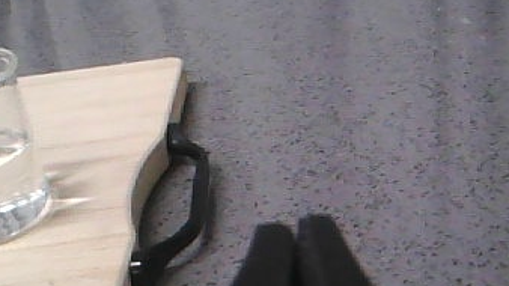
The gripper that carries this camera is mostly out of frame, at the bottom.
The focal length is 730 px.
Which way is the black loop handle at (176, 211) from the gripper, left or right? left
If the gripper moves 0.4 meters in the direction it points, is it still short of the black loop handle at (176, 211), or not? no
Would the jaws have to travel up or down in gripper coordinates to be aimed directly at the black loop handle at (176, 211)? down
